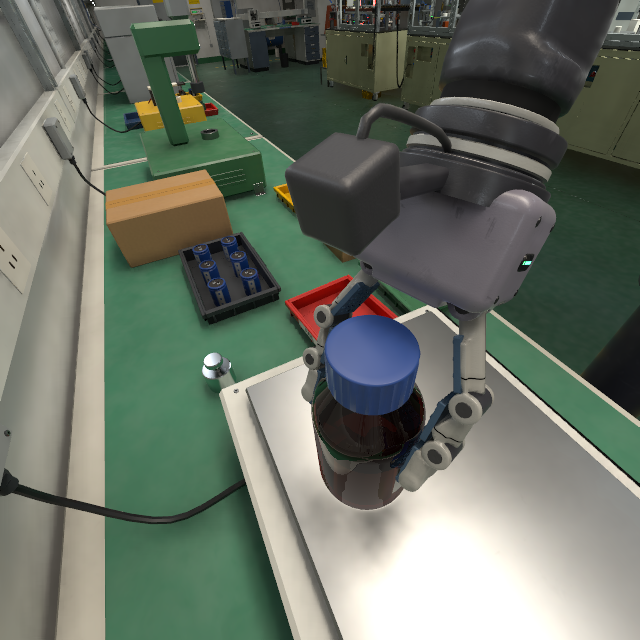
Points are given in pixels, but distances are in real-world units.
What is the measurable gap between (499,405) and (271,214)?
2.635 feet

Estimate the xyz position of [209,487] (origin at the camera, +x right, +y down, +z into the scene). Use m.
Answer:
(-0.142, 0.216, 0.421)

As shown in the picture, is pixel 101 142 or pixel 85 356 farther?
pixel 101 142

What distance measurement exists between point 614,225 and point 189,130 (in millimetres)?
2744

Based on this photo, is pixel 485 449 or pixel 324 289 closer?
pixel 485 449

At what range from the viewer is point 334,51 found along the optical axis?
574.0cm

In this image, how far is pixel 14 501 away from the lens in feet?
1.179

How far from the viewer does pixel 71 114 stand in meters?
1.209

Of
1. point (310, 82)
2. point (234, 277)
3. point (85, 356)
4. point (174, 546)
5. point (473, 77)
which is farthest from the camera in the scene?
point (310, 82)

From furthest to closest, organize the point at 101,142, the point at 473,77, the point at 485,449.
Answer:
the point at 101,142 → the point at 485,449 → the point at 473,77

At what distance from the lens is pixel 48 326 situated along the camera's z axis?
0.568 m

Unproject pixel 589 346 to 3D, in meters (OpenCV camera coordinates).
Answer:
(1.271, 0.125, 1.540)

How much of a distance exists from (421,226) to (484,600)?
261 millimetres

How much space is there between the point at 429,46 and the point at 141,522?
5287 millimetres

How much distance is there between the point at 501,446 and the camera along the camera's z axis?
0.992 ft

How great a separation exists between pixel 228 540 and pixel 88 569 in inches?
6.18

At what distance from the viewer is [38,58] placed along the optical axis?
3.413 ft

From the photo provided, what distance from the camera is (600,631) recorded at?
8.40 inches

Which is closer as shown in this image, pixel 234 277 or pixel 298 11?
pixel 234 277

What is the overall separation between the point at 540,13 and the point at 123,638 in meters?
0.540

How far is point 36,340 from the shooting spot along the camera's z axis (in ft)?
1.695

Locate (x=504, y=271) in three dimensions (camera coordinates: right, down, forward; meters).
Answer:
(0.071, -0.019, 0.126)

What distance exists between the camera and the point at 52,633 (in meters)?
0.344
